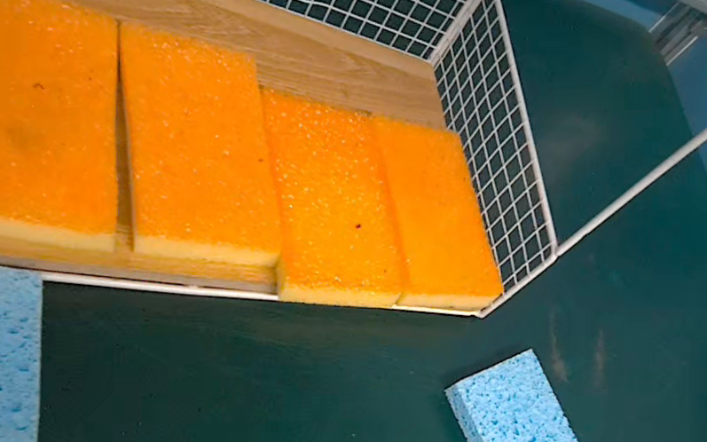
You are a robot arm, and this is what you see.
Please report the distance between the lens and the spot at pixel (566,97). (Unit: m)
approx. 0.562 meters

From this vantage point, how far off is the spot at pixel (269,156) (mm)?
approx. 332 millimeters

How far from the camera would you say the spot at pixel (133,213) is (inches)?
approx. 11.3 inches

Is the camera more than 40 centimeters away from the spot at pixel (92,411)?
no

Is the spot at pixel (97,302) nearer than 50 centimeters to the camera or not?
yes

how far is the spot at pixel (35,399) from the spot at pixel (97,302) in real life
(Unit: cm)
approx. 5.5 centimeters

